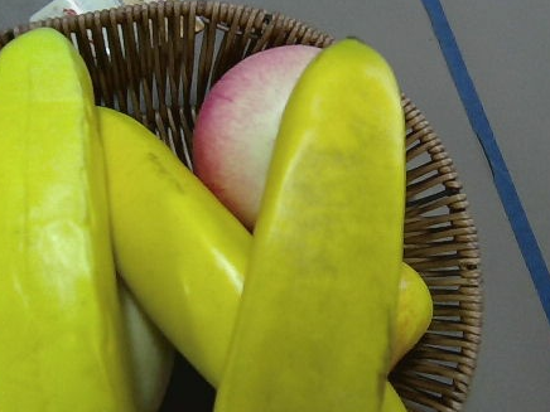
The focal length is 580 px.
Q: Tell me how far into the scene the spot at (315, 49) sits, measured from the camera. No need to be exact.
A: 220 millimetres
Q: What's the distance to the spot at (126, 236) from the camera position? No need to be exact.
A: 186 millimetres
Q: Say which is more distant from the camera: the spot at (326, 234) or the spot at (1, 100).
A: the spot at (1, 100)
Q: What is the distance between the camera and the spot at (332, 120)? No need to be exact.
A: 154 millimetres
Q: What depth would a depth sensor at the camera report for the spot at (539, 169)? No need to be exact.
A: 311 millimetres
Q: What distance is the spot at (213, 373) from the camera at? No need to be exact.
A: 168 millimetres
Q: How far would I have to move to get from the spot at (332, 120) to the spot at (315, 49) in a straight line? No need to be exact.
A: 76 millimetres
